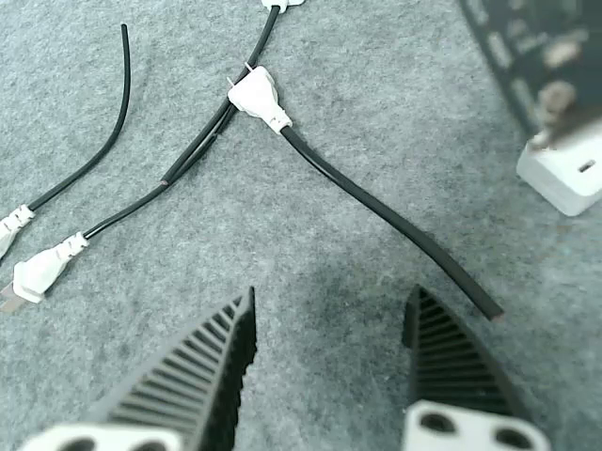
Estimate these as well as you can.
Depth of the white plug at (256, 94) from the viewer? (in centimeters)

18.6

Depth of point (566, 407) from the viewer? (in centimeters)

12.7

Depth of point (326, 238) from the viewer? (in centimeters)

16.5

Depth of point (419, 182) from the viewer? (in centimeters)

16.4

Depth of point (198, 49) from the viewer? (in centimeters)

22.2

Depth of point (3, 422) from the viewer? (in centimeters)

17.2

